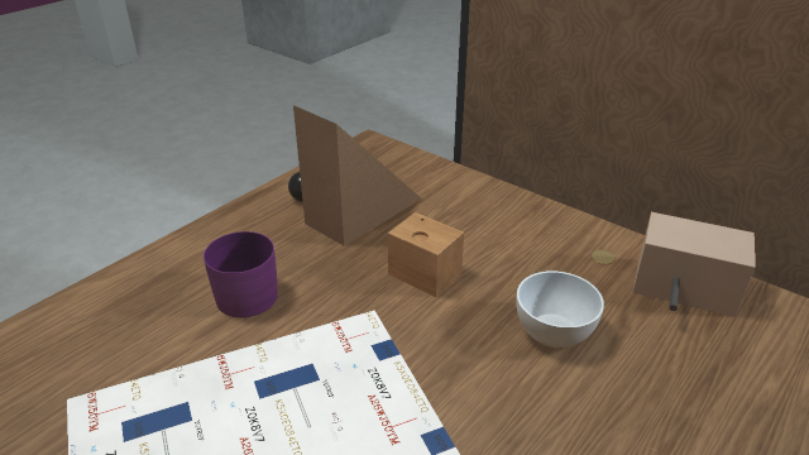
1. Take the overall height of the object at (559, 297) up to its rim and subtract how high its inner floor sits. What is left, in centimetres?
About 4.2 centimeters
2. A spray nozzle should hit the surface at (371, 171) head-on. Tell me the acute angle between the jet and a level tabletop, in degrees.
About 0°
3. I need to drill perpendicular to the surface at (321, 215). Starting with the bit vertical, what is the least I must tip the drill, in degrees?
About 90°
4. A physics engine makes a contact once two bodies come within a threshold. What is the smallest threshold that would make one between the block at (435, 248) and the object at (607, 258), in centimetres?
About 15.6 centimeters
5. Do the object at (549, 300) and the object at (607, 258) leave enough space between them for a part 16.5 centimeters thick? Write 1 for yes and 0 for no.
0
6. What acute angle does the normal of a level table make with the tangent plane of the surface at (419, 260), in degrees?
About 0°
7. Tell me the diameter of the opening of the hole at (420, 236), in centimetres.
About 1.8 centimeters
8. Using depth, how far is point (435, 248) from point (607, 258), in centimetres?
About 21.6 centimeters
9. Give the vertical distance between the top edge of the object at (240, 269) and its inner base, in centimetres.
About 5.9 centimeters
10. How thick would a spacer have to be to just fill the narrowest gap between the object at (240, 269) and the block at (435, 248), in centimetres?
About 12.0 centimeters
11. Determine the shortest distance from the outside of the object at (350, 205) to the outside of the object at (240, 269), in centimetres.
About 9.8 centimeters
